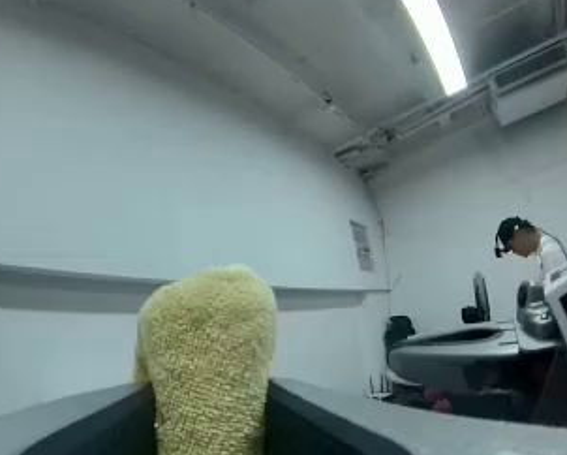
Given point [55, 192] and point [66, 62], return the one farther from the camera.
Point [66, 62]

Estimate the distance that separates point [66, 62] and point [245, 74]. In meters, please. Round it.
1.4 metres

Does point [245, 74] or point [109, 31] sit farther from the camera?
Point [245, 74]

What's the extra depth of point [91, 61] beyond point [21, 175], in meters? Round it.
0.4 metres

What is the depth value of point [337, 262], in meters? Round it.
2.6 metres

Determine the distance from point [91, 61] to point [21, 175]. In meters, please. Round it.
0.9 metres

I'm wondering how far point [337, 262] is from point [55, 192]. In meters, please. Round it.
2.3 metres

